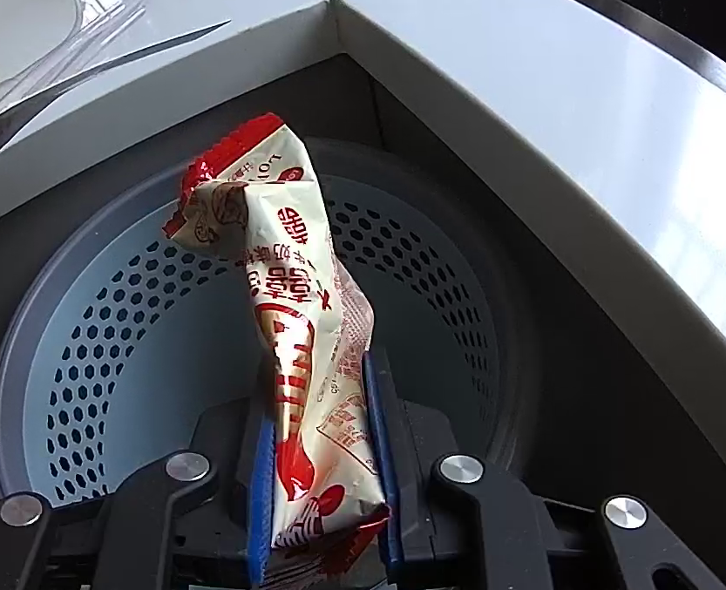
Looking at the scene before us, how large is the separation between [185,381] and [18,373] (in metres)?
0.16

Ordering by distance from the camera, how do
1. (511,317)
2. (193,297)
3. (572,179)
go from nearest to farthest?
(572,179) < (511,317) < (193,297)

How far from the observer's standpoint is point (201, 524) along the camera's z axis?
0.07 metres

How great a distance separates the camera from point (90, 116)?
0.24 m

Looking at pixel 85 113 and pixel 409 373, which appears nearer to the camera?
pixel 85 113

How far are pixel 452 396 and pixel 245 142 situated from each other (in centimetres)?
22.7

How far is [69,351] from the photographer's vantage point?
284 millimetres

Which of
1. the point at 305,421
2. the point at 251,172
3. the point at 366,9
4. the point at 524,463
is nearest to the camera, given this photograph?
the point at 305,421

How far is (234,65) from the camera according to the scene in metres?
0.26

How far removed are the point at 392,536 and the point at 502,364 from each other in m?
0.15

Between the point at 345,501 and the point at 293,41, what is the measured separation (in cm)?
25.1

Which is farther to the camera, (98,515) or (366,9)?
(366,9)

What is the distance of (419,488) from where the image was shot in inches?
3.26

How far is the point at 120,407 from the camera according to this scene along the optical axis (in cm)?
32.7

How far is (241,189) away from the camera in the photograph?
4.72 inches

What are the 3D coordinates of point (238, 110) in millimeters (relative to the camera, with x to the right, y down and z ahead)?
(-70, -104, 286)

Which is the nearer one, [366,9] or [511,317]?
[511,317]

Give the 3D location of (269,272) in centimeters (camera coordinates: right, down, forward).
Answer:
(-1.9, -0.5, 11.0)

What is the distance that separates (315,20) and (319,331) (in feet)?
0.72

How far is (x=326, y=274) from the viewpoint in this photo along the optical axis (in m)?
0.11

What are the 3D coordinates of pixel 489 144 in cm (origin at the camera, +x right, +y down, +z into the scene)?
(4.8, -5.5, 19.1)

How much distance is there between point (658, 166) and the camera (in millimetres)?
153

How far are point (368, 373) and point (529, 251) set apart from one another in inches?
5.73
